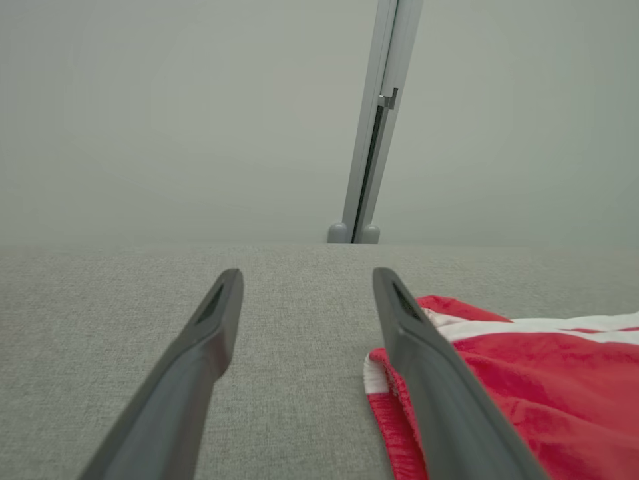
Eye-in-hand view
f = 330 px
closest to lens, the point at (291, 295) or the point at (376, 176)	the point at (291, 295)
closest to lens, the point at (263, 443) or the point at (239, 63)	the point at (263, 443)
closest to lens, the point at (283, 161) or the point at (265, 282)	the point at (265, 282)
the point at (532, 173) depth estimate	0.701 meters
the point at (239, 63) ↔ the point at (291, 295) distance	0.433 meters
